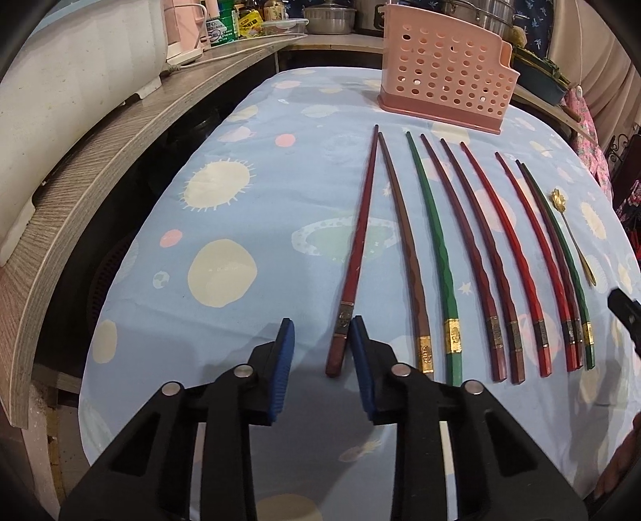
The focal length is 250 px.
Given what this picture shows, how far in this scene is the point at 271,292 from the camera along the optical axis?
13.9 cm

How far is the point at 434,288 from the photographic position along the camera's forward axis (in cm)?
13.7

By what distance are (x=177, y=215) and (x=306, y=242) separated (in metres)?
0.11

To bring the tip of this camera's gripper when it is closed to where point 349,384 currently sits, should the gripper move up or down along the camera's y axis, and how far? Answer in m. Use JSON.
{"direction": "down", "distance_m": 0.027}

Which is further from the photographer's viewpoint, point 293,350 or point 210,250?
point 210,250

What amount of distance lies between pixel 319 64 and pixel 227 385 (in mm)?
721

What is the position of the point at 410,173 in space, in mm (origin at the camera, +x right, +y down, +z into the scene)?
(77, -74, 192)

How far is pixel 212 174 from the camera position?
0.20m

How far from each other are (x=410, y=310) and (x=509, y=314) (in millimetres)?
71

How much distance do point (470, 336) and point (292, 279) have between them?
0.366 ft

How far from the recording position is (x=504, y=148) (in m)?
0.23

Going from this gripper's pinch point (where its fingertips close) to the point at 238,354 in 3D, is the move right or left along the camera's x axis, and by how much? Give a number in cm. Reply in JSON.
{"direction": "left", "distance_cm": 4.4}

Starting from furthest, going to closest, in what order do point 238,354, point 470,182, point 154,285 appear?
point 470,182 → point 154,285 → point 238,354

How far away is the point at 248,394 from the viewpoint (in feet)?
0.20

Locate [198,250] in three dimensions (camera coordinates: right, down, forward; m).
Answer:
(-0.085, -0.006, 0.156)

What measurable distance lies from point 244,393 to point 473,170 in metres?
0.25

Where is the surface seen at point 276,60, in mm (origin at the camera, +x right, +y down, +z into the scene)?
(-116, -515, 475)

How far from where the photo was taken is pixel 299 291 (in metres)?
0.14

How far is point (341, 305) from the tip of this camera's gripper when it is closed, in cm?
1.5

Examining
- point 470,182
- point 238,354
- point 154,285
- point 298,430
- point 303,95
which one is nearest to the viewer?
point 298,430

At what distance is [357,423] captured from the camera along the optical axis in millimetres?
101

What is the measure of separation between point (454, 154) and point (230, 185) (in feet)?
0.71

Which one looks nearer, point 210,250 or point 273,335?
point 273,335

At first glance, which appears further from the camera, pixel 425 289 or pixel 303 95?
pixel 303 95

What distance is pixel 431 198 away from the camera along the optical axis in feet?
0.57

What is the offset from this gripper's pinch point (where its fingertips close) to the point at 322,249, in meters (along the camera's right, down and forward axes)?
(0.001, -0.041, 0.023)

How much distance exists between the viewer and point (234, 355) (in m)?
0.12
